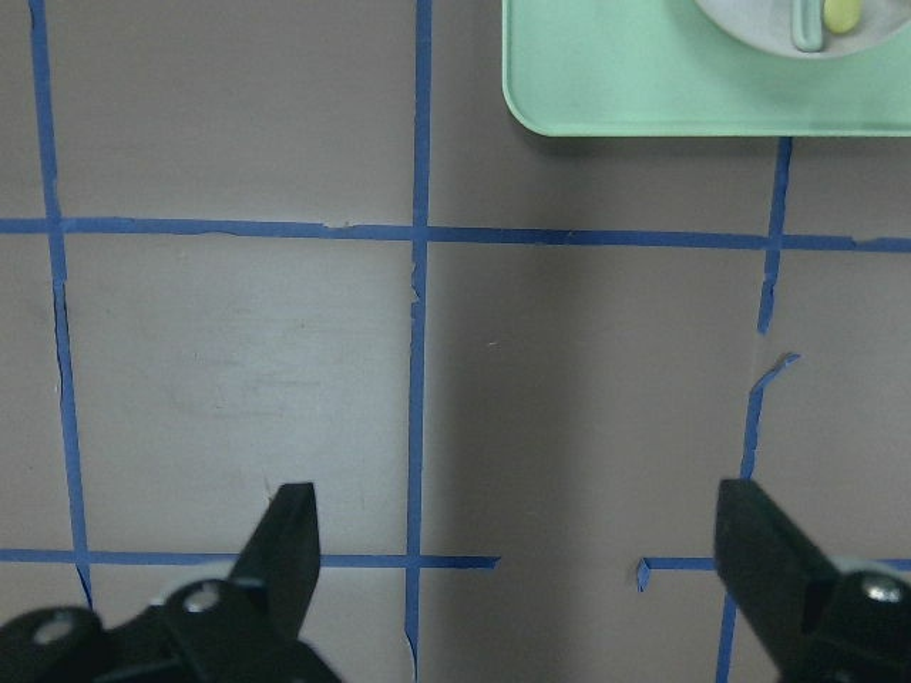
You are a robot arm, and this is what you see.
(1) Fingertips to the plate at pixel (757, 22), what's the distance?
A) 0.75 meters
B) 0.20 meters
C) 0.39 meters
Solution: C
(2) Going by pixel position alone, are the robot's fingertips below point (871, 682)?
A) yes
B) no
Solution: B
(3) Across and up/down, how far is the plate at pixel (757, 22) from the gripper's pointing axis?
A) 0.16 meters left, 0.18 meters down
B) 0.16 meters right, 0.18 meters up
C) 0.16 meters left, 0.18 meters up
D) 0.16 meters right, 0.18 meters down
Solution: B
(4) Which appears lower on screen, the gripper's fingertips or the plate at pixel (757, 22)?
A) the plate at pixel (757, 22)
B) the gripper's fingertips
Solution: B
